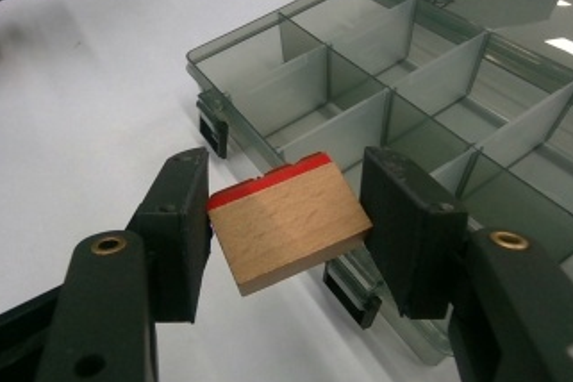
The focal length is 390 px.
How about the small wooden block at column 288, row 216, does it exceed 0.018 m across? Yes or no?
Yes
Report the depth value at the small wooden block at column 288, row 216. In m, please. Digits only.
0.094
